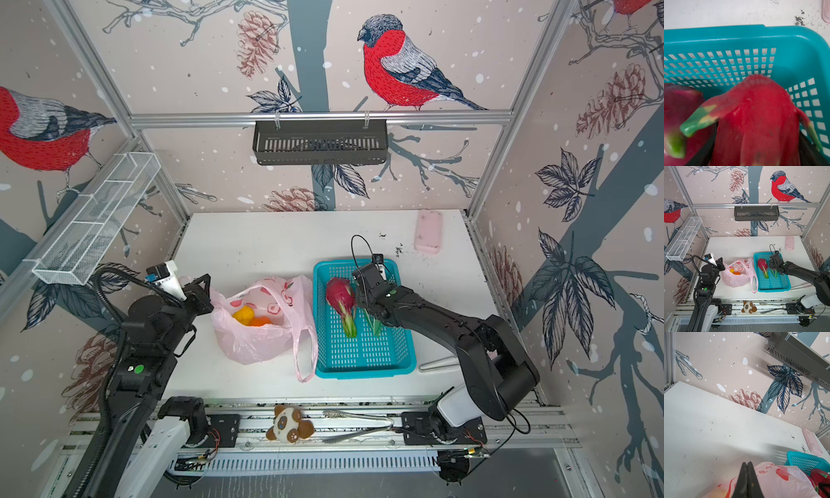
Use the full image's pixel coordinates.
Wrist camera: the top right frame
Is pixel [672, 11] or is pixel [829, 141] the farther one from the camera?
Answer:
pixel [672, 11]
How far off is pixel [814, 65] from whoever took this picture in mm? Just the number.
Answer:
88
From this vantage point, how far off is the gripped dragon fruit @ [759, 115] in mm? Just the number.
Answer:
71
Please give distance of the gripped dragon fruit @ [759, 115] from pixel [814, 65]. Use mm. Just the number.
Answer:
75
